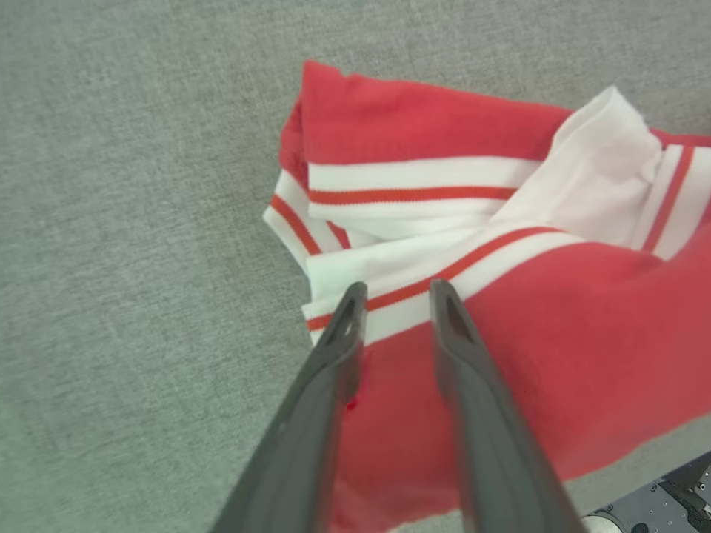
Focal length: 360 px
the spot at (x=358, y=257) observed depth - 11 centimeters
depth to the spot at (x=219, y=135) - 12 centimeters
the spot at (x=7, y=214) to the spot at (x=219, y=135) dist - 7 centimeters
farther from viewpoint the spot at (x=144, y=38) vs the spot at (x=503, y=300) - the spot at (x=144, y=38)
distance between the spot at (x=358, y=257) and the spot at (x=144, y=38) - 10 centimeters
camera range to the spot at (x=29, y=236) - 12 centimeters
